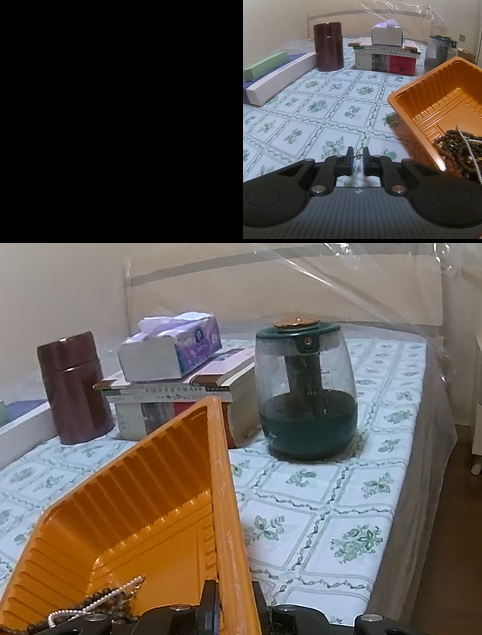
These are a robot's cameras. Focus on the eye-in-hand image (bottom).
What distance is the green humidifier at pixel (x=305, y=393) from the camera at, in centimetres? That's 44.0 centimeters.
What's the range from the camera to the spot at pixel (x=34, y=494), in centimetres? 48.7 centimeters from the camera.
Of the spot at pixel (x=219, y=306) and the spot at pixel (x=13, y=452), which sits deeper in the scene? The spot at pixel (x=219, y=306) is further away.
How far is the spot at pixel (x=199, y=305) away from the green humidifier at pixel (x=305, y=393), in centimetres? I get 152.1 centimeters.
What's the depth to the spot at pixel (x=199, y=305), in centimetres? The depth is 181.1 centimeters.
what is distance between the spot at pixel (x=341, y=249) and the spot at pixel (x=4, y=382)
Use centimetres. approx 149.3 centimeters
